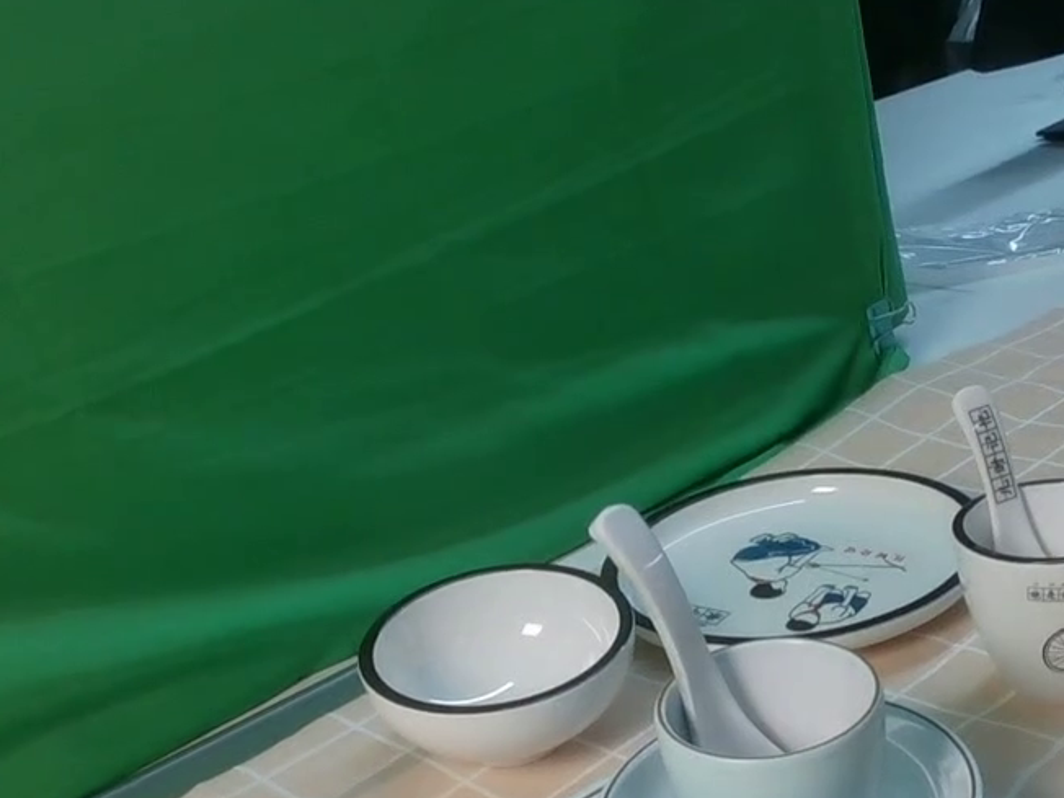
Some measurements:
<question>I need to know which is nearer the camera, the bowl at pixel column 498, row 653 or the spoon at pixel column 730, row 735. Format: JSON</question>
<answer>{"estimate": "spoon"}</answer>
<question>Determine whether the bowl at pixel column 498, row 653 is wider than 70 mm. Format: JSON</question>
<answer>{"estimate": true}</answer>
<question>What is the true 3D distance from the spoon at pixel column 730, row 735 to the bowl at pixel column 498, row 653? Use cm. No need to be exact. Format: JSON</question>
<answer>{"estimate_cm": 19}</answer>
